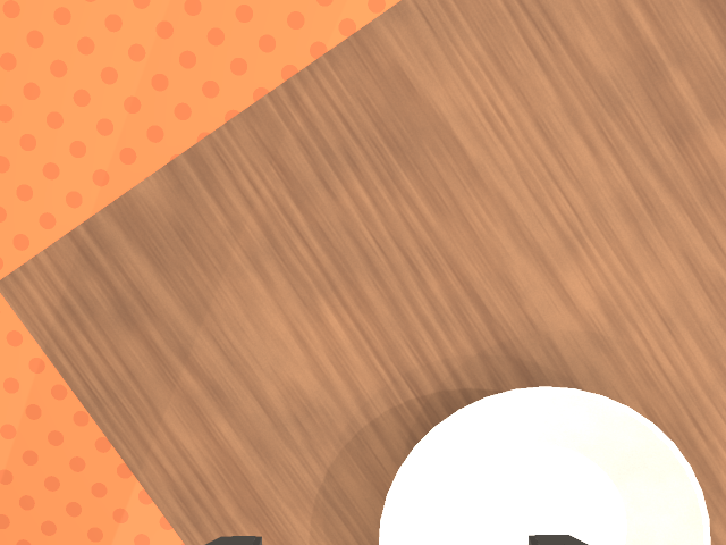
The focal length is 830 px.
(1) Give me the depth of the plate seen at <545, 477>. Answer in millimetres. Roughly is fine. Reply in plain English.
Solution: Close to 392 mm.
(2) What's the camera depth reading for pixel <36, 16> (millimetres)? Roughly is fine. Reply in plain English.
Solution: 381 mm or so.
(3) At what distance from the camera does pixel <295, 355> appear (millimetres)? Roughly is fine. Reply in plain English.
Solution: The camera is 396 mm from pixel <295, 355>.
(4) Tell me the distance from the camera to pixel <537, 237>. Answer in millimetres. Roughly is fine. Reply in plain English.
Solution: I'd estimate 380 mm.
